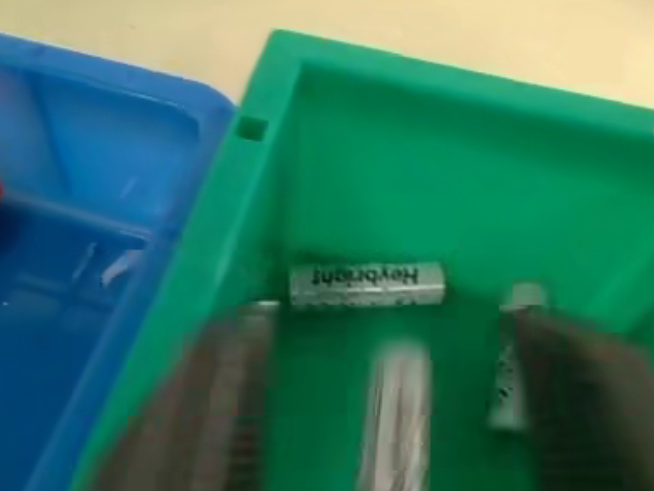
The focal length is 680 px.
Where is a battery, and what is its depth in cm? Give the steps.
Location: (386, 467)
Opposite edges: (358, 472), (425, 474)
Span in pixels = sqrt((425 - 358)**2 + (474 - 472)**2) = 67 px
True span ~ 1.7 cm
Depth = focal length * true span / span in pixels = 680 * 1.7 / 67 = 17.3 cm
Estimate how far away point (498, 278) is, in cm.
20.6
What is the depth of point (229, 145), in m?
0.158
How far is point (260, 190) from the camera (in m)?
0.158
